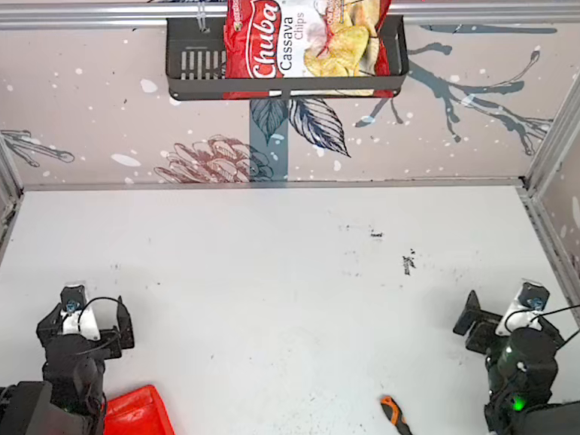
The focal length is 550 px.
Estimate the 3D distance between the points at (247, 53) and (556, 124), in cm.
69.8
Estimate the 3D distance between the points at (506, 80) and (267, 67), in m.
0.52
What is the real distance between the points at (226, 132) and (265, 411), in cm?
58.9
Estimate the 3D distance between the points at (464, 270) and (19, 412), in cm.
86.3
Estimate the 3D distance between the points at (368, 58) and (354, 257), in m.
0.40
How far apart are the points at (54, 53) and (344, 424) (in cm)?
84.5
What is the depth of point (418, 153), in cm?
121.8
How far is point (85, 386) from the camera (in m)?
0.73
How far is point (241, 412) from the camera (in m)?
0.90
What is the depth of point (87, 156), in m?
1.22
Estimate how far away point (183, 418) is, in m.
0.90
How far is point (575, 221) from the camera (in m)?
1.12
